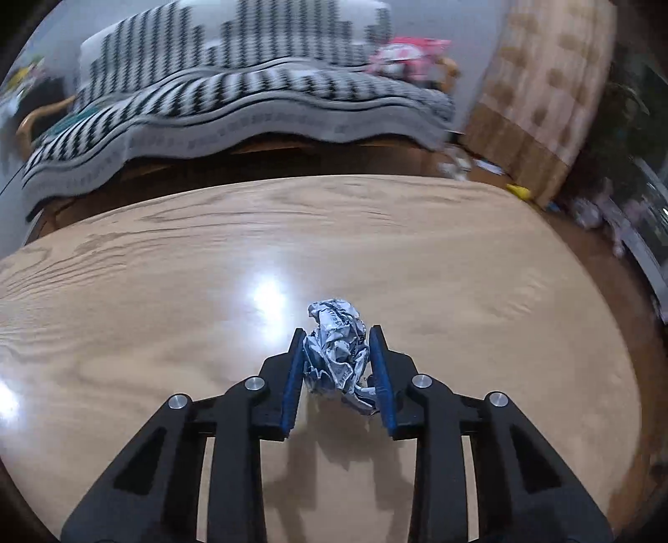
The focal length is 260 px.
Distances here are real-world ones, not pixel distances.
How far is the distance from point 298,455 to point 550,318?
0.877ft

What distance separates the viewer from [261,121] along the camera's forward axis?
1.972 ft

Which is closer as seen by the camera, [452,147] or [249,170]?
[249,170]

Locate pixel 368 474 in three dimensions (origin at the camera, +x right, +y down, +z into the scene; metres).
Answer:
(0.019, 0.115, 0.111)

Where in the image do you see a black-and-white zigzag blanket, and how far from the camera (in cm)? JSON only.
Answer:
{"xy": [250, 96], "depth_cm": 54.5}

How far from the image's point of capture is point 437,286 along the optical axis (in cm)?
20.6

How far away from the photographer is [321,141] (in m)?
0.706

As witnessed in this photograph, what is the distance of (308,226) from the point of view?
0.760 feet

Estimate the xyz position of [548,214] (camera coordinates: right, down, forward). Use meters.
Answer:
(1.542, -0.409, 1.344)

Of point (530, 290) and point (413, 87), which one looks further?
point (413, 87)

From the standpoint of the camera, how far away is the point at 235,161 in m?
0.675

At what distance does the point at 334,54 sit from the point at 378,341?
4.190 ft

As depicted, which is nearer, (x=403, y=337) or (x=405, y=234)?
(x=403, y=337)

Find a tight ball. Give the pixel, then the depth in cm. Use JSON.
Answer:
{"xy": [336, 351], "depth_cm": 11.1}

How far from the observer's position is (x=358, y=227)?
23.9 cm

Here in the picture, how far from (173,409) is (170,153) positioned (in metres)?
0.733

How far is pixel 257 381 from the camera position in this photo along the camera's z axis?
78mm

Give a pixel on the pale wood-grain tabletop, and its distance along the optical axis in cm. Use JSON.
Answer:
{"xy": [166, 313], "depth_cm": 15.7}

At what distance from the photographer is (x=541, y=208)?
4.471 feet

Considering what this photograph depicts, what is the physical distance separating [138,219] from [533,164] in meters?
2.066
